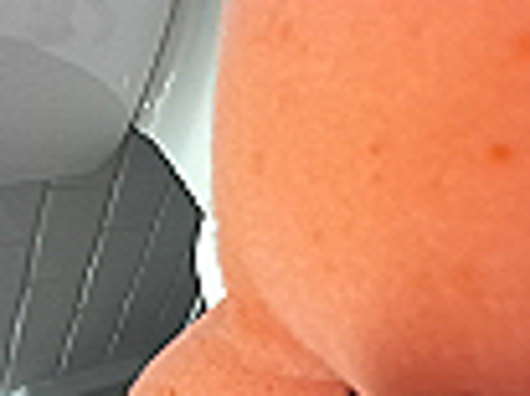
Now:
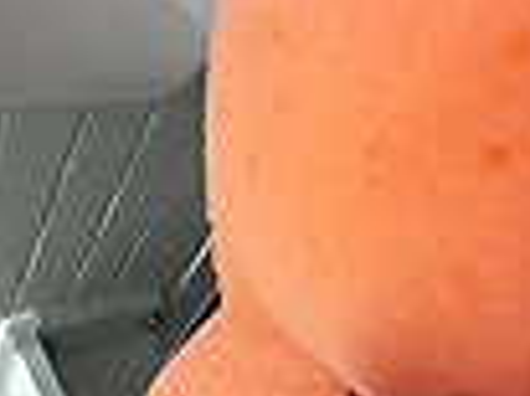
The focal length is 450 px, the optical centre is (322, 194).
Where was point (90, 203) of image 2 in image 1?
[66, 273]
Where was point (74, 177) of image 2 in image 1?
[46, 250]
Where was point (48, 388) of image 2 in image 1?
out of view
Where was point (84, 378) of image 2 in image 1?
out of view
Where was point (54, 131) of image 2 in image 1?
[18, 208]
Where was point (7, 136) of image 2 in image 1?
out of view
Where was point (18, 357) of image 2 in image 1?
out of view
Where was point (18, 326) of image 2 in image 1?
out of view
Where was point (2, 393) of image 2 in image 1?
out of view
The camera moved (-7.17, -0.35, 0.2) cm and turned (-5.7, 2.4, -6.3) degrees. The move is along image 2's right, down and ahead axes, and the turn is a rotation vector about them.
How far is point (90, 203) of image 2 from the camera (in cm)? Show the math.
Match in image 1: (66, 273)
Lens distortion: small
Without the rotation = (66, 273) rotated by (5.7, -2.4, 6.3) degrees = (38, 199)
Disparity in x = 38 - 90 = -52 px
Pixels from centre = 38 - 322 = -284 px
Depth = (focal length * move right - pixels from centre * move ahead) / disparity = (450 * (-7.17) - (-284) * 0.2) / (-52) = (-3226.5 - (-56.8)) / (-52) = -3169.7 / (-52) = 61.0 cm
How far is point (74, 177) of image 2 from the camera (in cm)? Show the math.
Match in image 1: (46, 250)
Lens distortion: small
Without the rotation = (46, 250) rotated by (5.7, -2.4, 6.3) degrees = (18, 174)
Disparity in x = 18 - 74 = -56 px
Pixels from centre = 18 - 322 = -304 px
Depth = (focal length * move right - pixels from centre * move ahead) / disparity = (450 * (-7.17) - (-304) * 0.2) / (-56) = (-3226.5 - (-60.8)) / (-56) = -3165.7 / (-56) = 56.5 cm
